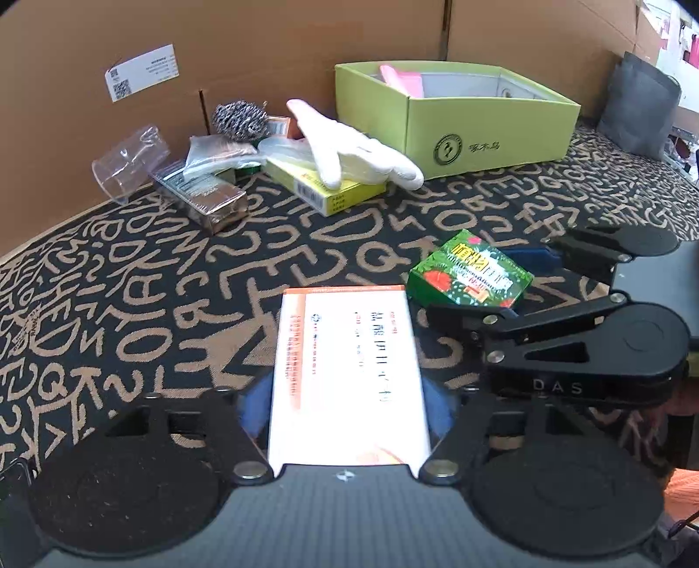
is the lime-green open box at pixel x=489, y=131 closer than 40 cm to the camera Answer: yes
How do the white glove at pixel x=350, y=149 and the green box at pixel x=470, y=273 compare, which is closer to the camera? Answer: the green box
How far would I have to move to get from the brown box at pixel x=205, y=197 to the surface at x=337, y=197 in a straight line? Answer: 10.7 cm
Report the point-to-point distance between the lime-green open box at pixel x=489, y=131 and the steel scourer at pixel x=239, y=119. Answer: 24.7 cm
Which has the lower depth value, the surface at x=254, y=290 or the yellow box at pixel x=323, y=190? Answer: the surface at x=254, y=290
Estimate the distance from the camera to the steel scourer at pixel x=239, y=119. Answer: 27.3 cm
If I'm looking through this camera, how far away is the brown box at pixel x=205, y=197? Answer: 23.8 cm
